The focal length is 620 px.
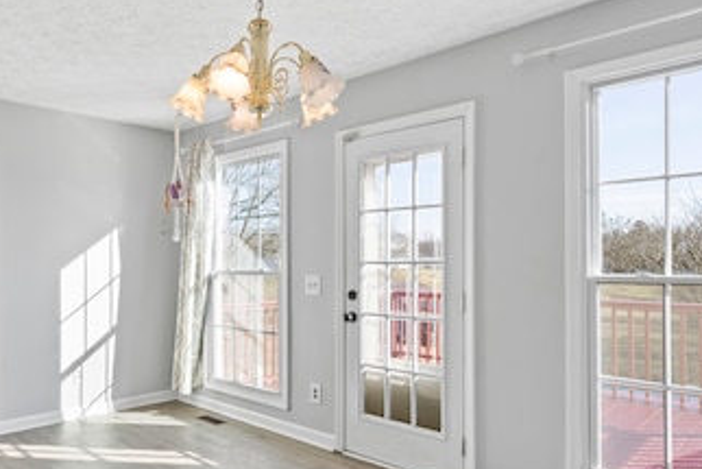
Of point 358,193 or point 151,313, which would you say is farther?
point 151,313

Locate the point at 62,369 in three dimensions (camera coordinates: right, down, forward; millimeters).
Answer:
(-2292, 1074, 4547)

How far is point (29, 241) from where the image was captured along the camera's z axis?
4.37 meters

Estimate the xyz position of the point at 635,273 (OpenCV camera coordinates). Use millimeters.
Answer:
(1260, 190, 3092)

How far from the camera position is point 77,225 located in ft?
15.4

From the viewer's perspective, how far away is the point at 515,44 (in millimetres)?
3463

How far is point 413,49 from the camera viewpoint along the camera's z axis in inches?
146

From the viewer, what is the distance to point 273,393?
15.2 ft

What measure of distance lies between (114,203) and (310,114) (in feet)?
11.4

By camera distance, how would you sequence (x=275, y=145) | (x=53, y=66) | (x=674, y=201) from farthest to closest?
(x=275, y=145)
(x=53, y=66)
(x=674, y=201)

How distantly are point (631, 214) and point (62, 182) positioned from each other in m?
3.85

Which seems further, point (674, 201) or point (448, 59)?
point (448, 59)

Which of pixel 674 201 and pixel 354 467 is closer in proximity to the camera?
pixel 674 201

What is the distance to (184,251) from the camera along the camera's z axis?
5182 mm

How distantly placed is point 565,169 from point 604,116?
0.97 ft

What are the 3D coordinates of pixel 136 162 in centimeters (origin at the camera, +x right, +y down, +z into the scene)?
(-187, -62, 516)

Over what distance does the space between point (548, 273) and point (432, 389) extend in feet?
3.20

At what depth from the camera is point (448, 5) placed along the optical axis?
3.15m

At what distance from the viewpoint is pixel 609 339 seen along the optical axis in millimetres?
3145

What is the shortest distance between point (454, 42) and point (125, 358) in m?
3.55

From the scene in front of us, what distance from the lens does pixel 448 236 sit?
12.1 feet

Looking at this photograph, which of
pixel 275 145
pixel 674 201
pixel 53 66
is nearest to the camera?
pixel 674 201

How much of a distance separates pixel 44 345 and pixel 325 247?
231 cm
